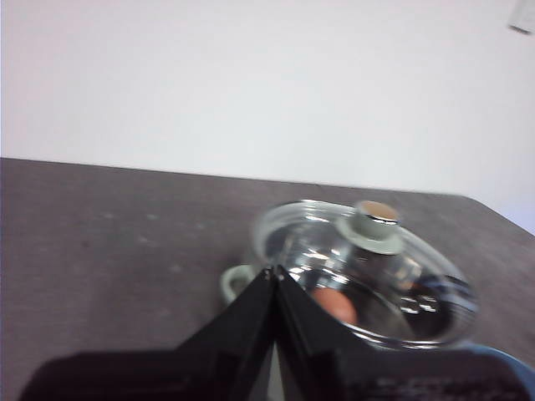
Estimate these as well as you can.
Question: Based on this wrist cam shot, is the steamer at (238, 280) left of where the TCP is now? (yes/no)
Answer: Yes

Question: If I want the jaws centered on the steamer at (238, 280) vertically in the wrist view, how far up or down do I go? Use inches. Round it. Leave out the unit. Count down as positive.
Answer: 5

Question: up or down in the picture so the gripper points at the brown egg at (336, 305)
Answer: down

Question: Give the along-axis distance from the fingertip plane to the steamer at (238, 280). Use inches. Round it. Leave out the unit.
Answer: 8

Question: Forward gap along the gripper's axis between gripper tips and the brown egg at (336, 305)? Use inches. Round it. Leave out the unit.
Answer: 9

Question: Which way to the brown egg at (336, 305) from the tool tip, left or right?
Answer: right

